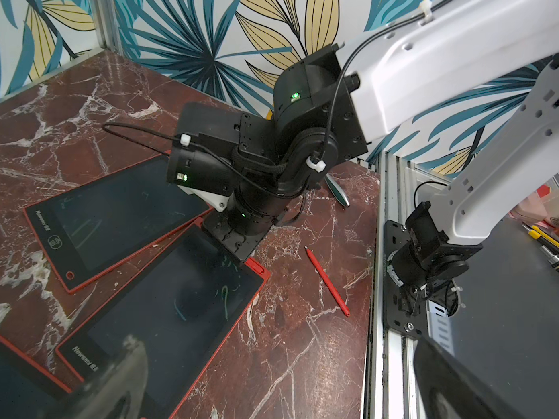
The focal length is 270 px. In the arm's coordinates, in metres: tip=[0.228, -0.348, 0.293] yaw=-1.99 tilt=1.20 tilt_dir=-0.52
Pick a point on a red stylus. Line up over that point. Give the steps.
Red stylus: at (319, 268)
Going straight down, the gripper lands at: (214, 415)
Offset right in the image ≈ 0.140 m
Offset up in the image ≈ 0.180 m
Image right, in the arm's axes = (cos(yaw), sin(yaw)) = (cos(-1.99), sin(-1.99)) = (-0.407, -0.913)
Image up, in the arm's axes = (-sin(yaw), cos(yaw)) = (0.913, -0.407)
Move = offset right · image right + offset up · image up = 0.140 · (-0.407, -0.913) + 0.180 · (0.913, -0.407) = (0.107, -0.201) m
Goal = tip + move = (0.228, -0.348) + (0.107, -0.201) = (0.335, -0.549) m
Distance to move = √(0.107² + (-0.201)²) = 0.228 m
Already lined up (within 0.02 m)? 0.228 ≥ 0.02, so no
